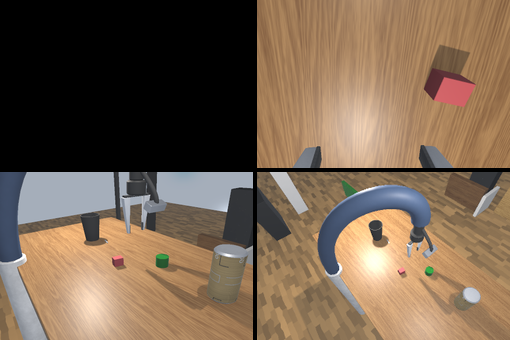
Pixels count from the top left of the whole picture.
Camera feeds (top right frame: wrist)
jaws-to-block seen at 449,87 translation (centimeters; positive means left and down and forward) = (-7.2, -0.9, 6.9)
